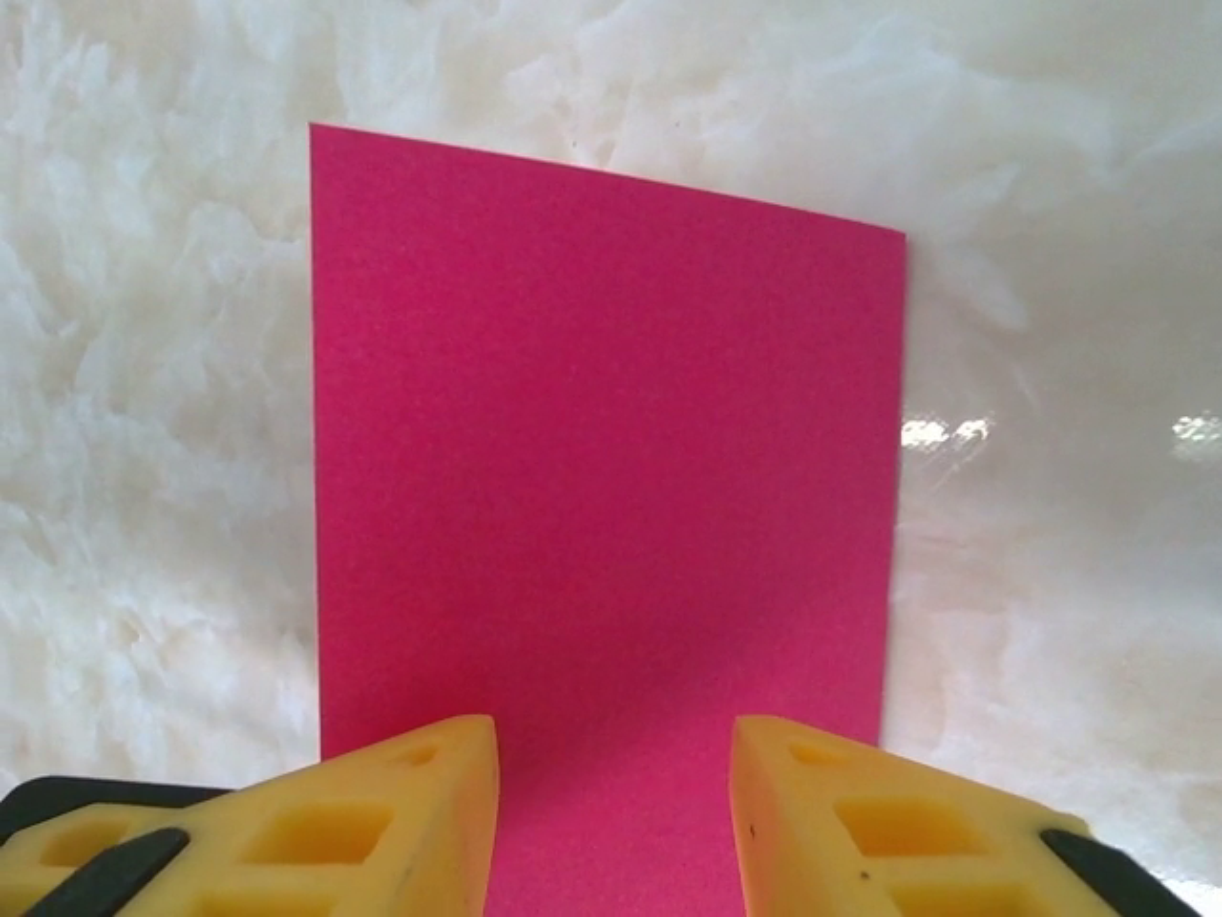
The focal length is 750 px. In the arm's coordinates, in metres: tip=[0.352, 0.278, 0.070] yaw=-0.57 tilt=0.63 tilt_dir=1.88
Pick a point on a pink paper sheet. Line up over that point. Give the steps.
Pink paper sheet: pixel (608, 405)
Where the gripper would land: (669, 708)
Gap right in the image ~ -0.006 m
Gap up in the image ~ 0.043 m
Image right, in the arm's axes = (cos(yaw), sin(yaw)) = (cos(-0.57), sin(-0.57)) = (0.842, -0.540)
Image up, in the arm's axes = (-sin(yaw), cos(yaw)) = (0.540, 0.842)
Move = gap right * image right + gap up * image up = -0.006 * (0.842, -0.540) + 0.043 * (0.540, 0.842) = (0.018, 0.039) m
Target = tip + move = (0.352, 0.278) + (0.018, 0.039) = (0.370, 0.317) m
Length of the move = sqrt(0.018**2 + 0.039**2) = 0.043 m
Lined up to begin with (within 0.02 m)? 0.043 >= 0.02, so no
